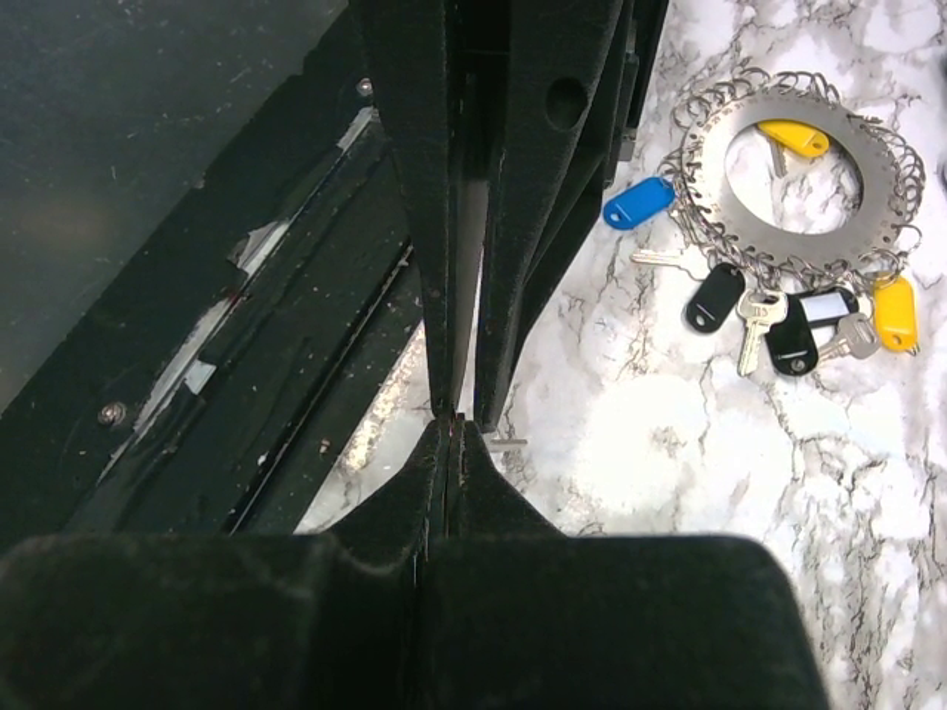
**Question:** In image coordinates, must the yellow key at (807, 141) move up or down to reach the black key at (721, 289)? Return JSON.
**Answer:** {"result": "down"}

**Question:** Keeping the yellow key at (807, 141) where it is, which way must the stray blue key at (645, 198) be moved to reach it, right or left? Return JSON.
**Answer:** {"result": "right"}

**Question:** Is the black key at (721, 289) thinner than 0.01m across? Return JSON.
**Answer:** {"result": false}

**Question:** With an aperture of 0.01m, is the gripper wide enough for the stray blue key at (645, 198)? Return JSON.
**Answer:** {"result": false}

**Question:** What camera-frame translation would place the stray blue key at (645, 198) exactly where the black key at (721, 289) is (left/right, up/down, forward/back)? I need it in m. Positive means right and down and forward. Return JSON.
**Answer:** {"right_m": 0.036, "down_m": 0.056, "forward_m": -0.021}

